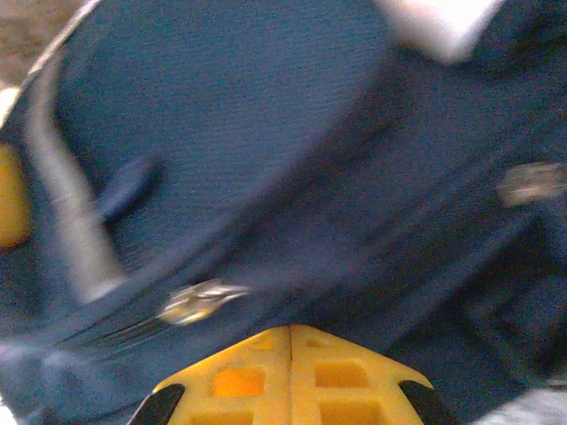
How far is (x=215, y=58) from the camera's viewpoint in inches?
4.02

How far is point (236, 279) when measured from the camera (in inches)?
3.24

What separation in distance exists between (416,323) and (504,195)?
45 millimetres

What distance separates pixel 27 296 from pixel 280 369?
7.5 centimetres

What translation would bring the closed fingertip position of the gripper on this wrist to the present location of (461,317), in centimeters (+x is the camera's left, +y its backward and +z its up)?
(-5.3, -1.4, 0.3)

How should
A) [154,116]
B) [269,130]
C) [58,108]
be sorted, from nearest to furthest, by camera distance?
[269,130]
[154,116]
[58,108]

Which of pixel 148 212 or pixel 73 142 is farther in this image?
pixel 73 142

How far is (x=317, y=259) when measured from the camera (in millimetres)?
86

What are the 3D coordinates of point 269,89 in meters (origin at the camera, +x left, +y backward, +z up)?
(0.004, -0.087, 0.031)

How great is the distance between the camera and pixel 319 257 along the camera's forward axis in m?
0.087

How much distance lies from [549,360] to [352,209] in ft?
0.246

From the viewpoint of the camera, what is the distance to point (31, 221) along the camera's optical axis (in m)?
0.119

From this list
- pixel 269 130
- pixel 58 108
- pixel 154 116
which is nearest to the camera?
pixel 269 130

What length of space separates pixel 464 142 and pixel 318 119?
4.7 cm

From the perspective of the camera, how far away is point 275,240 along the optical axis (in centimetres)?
8.4

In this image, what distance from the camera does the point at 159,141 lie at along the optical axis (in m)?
0.100

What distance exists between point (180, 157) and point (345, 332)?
0.068 meters

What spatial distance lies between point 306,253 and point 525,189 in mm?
67

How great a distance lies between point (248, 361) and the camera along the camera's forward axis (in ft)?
0.235

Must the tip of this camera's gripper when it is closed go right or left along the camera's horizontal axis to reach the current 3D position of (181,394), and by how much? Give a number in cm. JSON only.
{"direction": "left", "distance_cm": 2.0}

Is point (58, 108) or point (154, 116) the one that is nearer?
point (154, 116)

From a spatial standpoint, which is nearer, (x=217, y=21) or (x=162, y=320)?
(x=162, y=320)

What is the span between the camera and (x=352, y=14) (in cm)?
8.6

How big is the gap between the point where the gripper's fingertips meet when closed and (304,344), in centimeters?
1.6

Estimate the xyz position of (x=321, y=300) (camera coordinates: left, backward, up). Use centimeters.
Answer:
(-0.9, -8.9, -2.3)

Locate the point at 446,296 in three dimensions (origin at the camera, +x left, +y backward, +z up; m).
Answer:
(-0.048, -0.103, -0.025)

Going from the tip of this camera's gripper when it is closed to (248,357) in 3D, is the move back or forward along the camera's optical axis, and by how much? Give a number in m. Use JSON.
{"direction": "back", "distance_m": 0.020}
